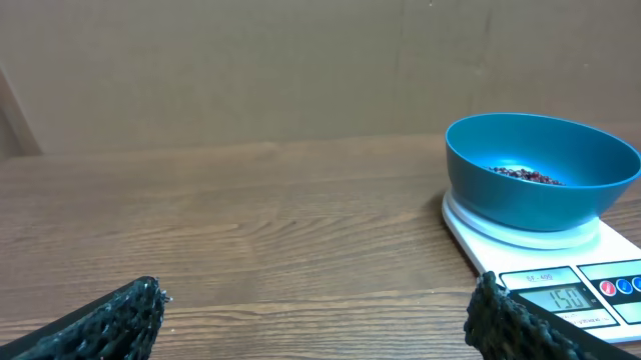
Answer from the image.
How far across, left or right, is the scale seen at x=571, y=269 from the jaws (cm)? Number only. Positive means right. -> 22.3
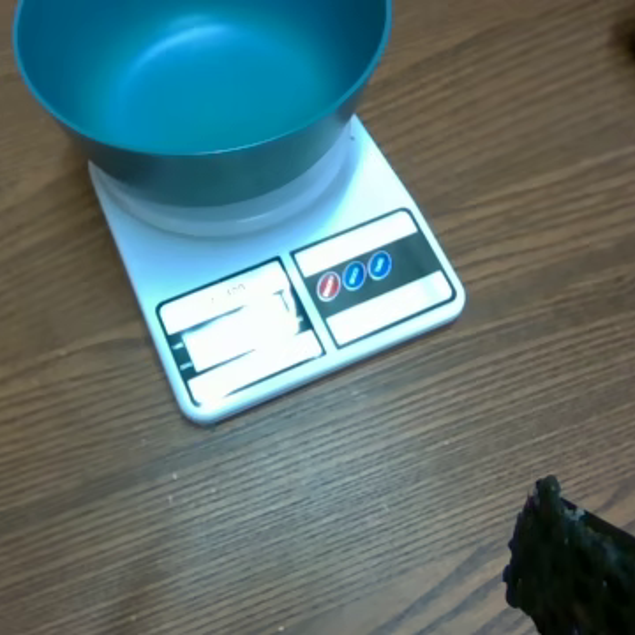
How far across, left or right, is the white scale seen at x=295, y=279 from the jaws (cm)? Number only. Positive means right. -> 2.2
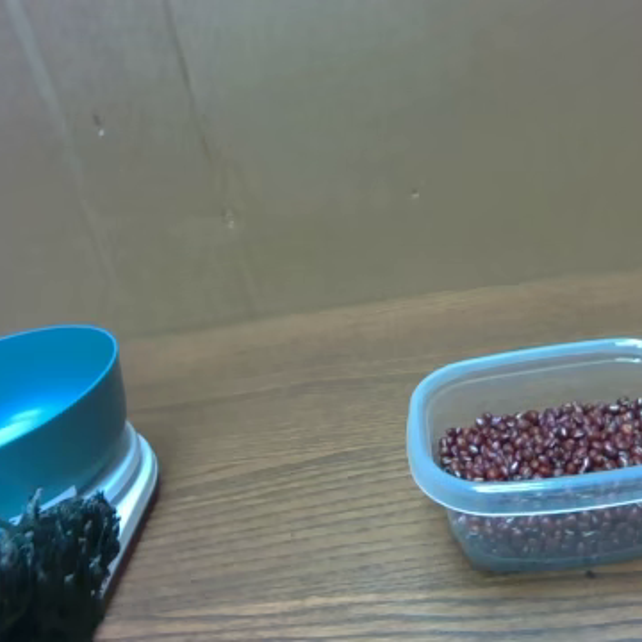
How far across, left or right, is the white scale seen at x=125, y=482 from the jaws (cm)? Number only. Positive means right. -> -17.6
